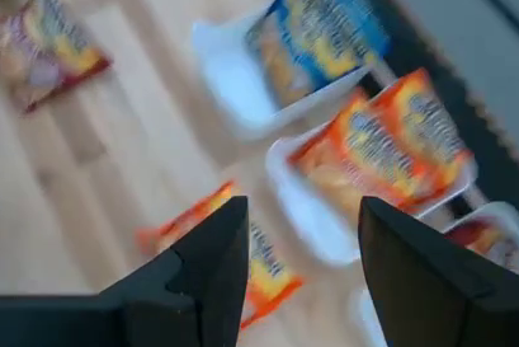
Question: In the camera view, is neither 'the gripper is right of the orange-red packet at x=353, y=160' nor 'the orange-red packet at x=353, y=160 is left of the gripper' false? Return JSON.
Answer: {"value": "no"}

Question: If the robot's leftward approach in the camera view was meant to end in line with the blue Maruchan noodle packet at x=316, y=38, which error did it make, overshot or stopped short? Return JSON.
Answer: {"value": "overshot"}

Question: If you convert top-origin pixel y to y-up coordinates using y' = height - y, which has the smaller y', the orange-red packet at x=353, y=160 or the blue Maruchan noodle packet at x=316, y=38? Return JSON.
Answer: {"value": "the orange-red packet"}

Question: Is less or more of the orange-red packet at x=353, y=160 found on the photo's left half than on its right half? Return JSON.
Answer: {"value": "less"}

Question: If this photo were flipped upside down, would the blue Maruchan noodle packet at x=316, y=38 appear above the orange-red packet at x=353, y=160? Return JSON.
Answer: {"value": "no"}

